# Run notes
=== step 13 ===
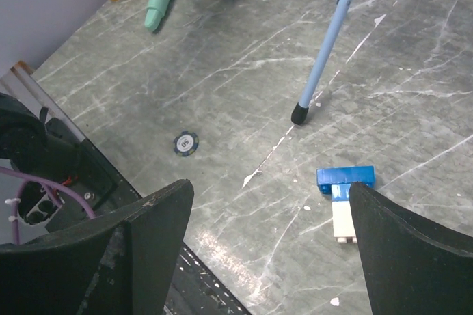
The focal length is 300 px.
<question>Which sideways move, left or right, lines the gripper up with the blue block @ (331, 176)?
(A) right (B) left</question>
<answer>(A)</answer>
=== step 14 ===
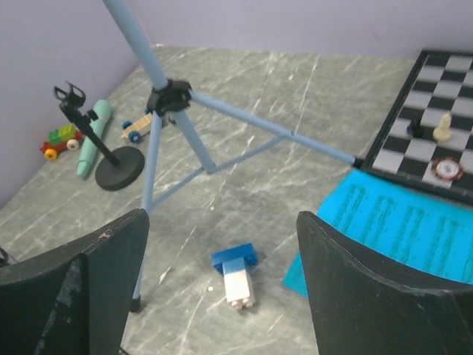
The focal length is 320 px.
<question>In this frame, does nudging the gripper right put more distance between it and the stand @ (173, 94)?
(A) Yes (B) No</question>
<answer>(A)</answer>
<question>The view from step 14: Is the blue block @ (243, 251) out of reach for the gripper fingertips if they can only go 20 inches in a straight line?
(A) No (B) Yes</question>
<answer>(A)</answer>
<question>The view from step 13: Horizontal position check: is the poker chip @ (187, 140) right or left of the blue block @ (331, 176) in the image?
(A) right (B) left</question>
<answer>(B)</answer>
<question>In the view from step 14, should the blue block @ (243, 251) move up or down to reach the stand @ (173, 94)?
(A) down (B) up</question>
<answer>(B)</answer>
